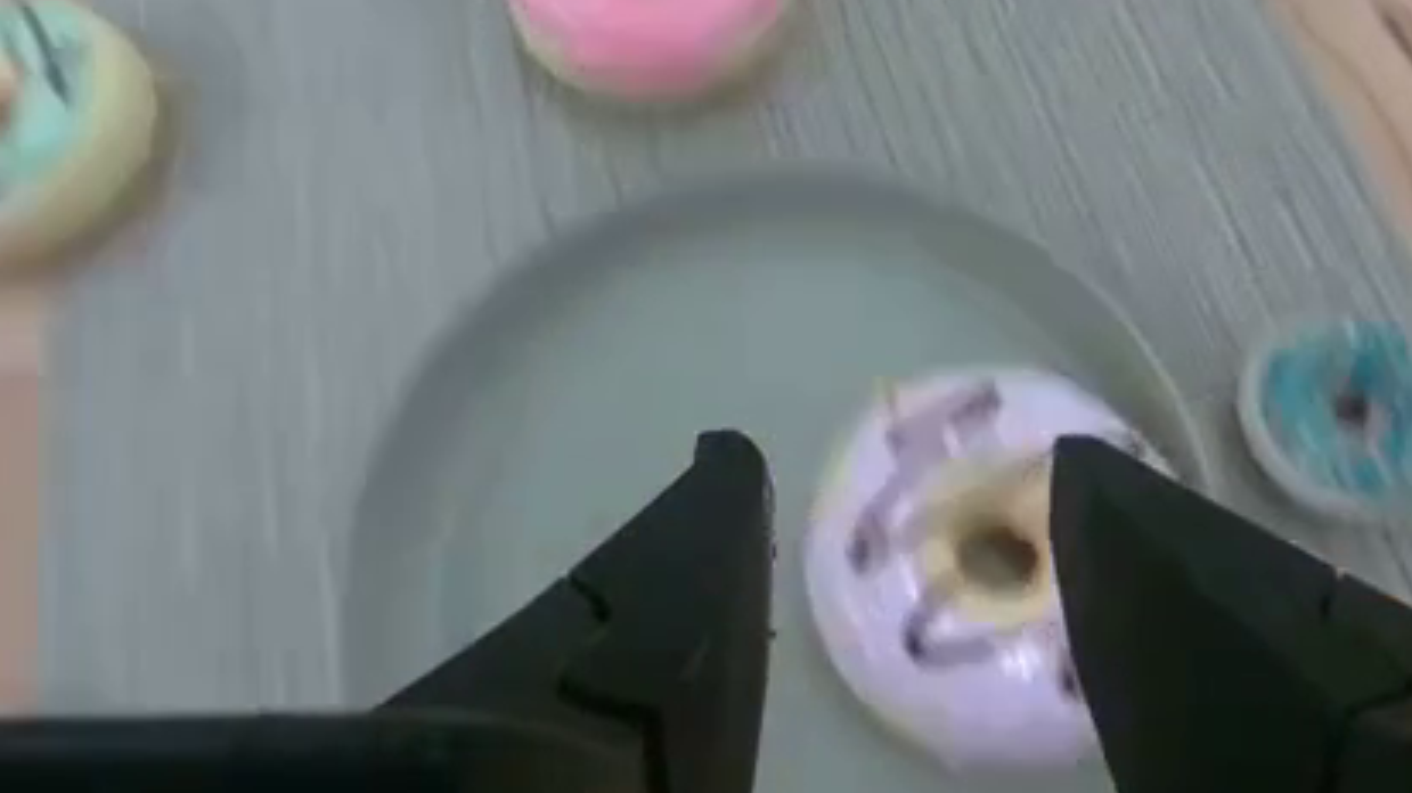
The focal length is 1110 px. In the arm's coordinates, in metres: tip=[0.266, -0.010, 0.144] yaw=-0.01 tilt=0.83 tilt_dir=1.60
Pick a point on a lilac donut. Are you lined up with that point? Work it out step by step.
Lilac donut: pixel (928, 565)
Spot straight below the gripper: (888, 666)
Gap right in the picture ≈ 0.009 m
Gap up in the picture ≈ 0.019 m
Picture right, in the arm's axes = (cos(yaw), sin(yaw)) = (cos(-0.01), sin(-0.01)) = (1.000, -0.010)
Picture up, in the arm's axes = (-sin(yaw), cos(yaw)) = (0.010, 1.000)
Move = gap right · picture right + gap up · picture up = 0.009 · (1.000, -0.010) + 0.019 · (0.010, 1.000) = (0.009, 0.019) m
Goal = tip + move = (0.266, -0.010) + (0.009, 0.019) = (0.275, 0.009) m
Distance to move = √(0.009² + 0.019²) = 0.021 m
Lined up (within 0.02 m)? 0.021 ≥ 0.02, so no
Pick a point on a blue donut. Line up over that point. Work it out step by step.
Blue donut: pixel (1345, 398)
Spot straight below the gripper: (888, 666)
Gap right in the picture ≈ 0.108 m
Gap up in the picture ≈ 0.060 m
Picture right, in the arm's axes = (cos(yaw), sin(yaw)) = (cos(-0.01), sin(-0.01)) = (1.000, -0.010)
Picture up, in the arm's axes = (-sin(yaw), cos(yaw)) = (0.010, 1.000)
Move = gap right · picture right + gap up · picture up = 0.108 · (1.000, -0.010) + 0.060 · (0.010, 1.000) = (0.109, 0.059) m
Goal = tip + move = (0.266, -0.010) + (0.109, 0.059) = (0.375, 0.049) m
Distance to move = √(0.109² + 0.059²) = 0.124 m
Lined up already (within 0.02 m)? 0.124 ≥ 0.02, so no
